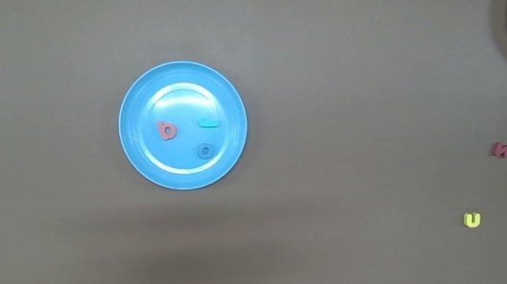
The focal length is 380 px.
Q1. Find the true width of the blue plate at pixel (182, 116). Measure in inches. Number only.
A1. 7.8

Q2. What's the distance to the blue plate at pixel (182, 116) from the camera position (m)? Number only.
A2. 0.598

